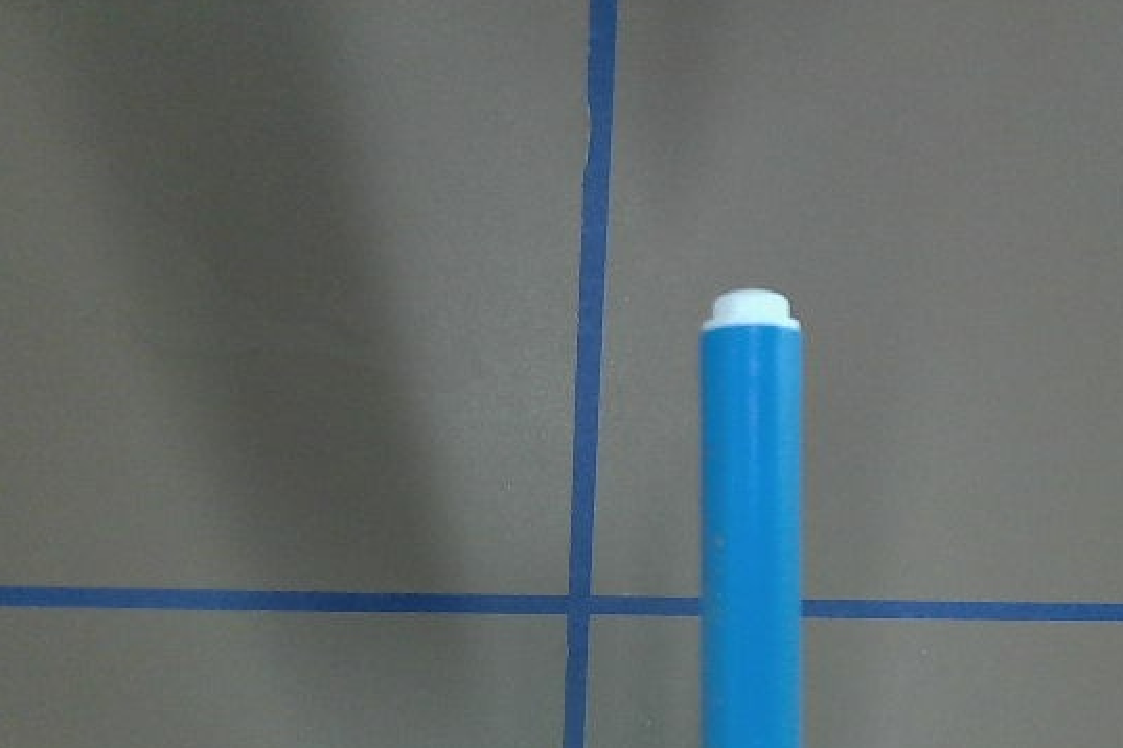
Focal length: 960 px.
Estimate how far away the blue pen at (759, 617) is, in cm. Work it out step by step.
Actual size: about 1.4 cm
Edge pixels: (703, 617), (799, 617)
Apparent size = 799 - 703 = 96 px
Depth = focal length * actual size / apparent size = 960 * 1.4 / 96 = 14.0 cm
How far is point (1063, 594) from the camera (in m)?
0.46
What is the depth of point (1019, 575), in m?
0.45
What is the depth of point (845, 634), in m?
0.46
